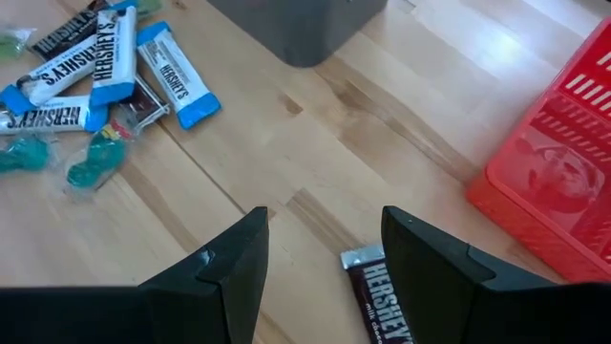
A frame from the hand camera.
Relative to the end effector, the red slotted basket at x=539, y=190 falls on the right.
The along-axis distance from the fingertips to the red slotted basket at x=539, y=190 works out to 4 inches.
